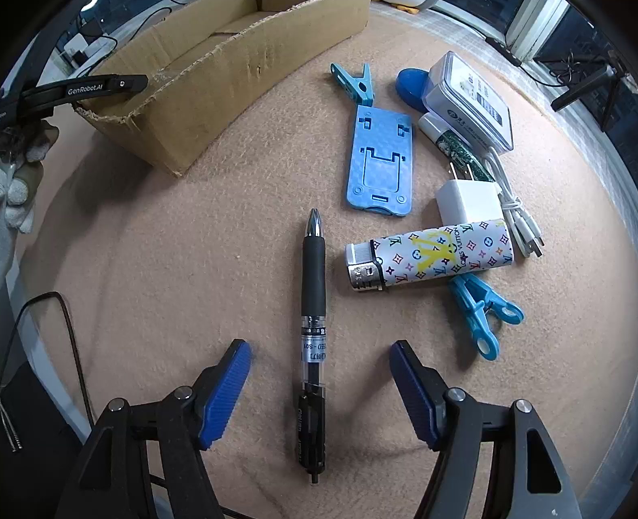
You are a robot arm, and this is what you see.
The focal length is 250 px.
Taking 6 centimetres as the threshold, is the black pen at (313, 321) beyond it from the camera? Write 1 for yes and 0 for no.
1

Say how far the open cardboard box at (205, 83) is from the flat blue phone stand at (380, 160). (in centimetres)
10.6 centimetres.

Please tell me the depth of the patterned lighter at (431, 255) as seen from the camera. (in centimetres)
10.3 centimetres.

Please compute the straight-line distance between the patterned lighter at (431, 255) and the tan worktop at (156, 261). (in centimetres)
14.8 centimetres.

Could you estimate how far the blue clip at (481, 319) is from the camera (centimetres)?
10.5 centimetres.

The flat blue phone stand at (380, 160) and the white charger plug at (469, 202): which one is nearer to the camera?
The white charger plug.

